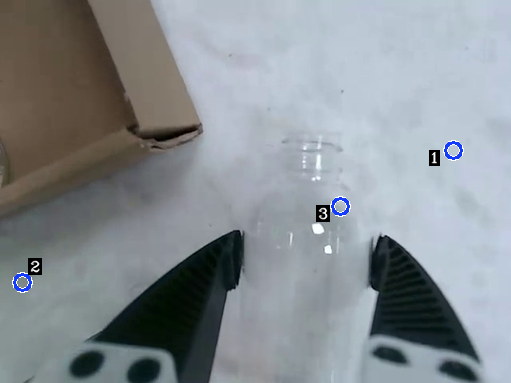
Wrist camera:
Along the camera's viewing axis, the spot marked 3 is 12.3 centimeters out.
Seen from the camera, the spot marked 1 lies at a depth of 11.8 centimeters.
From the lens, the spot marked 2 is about 15.3 centimeters away.
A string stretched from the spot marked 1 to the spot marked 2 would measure 17.5 centimeters.
